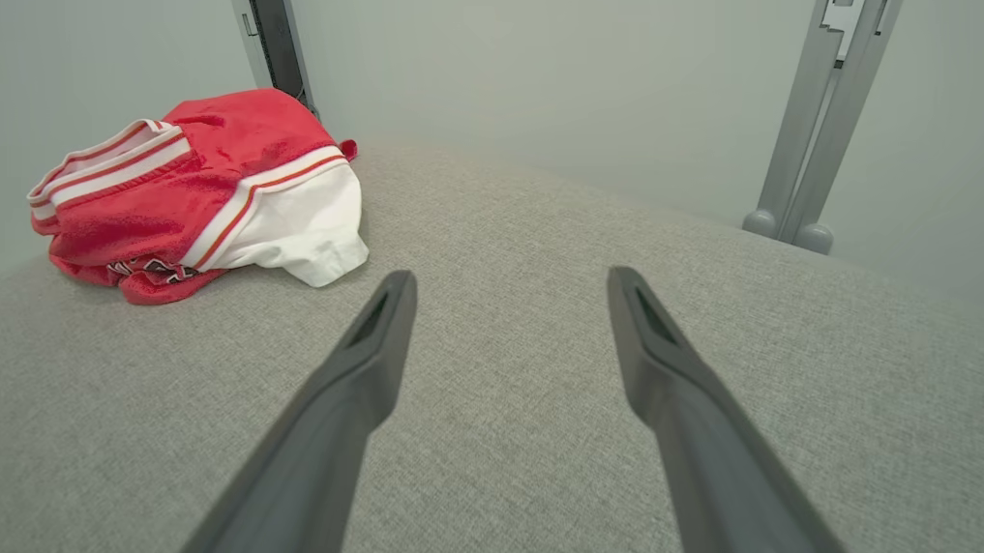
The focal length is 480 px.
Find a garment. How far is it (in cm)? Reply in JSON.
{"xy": [193, 189], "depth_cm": 29.8}
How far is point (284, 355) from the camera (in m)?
0.252
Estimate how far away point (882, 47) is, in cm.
48.0
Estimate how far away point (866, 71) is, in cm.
49.8
